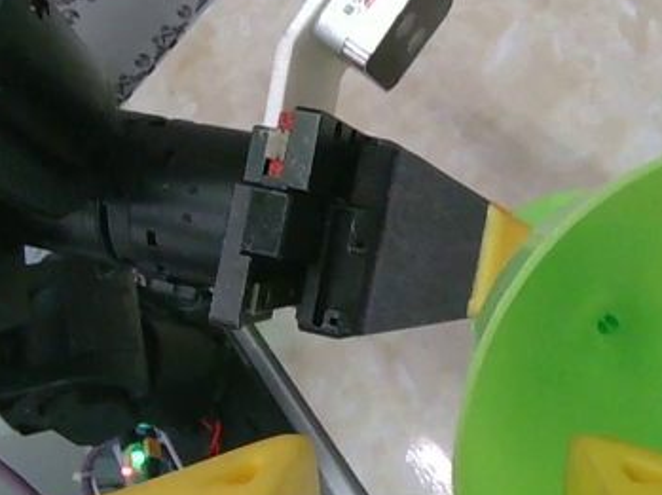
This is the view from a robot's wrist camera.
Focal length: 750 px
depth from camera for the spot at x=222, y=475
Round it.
8 cm

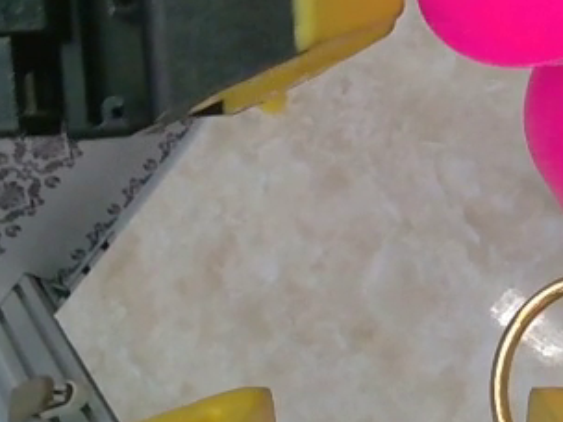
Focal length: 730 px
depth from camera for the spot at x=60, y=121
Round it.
19 cm

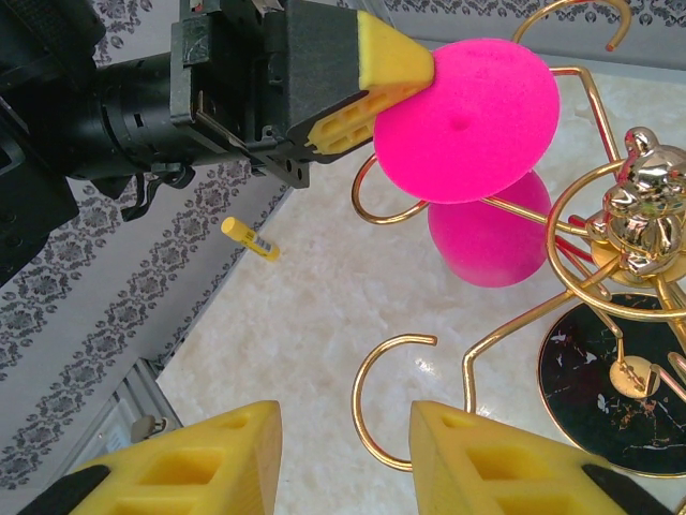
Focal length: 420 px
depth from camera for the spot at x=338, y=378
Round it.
53 cm

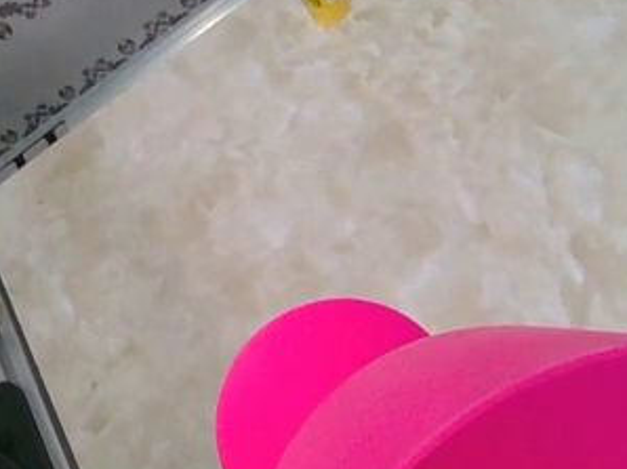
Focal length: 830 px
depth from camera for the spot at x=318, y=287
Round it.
48 cm

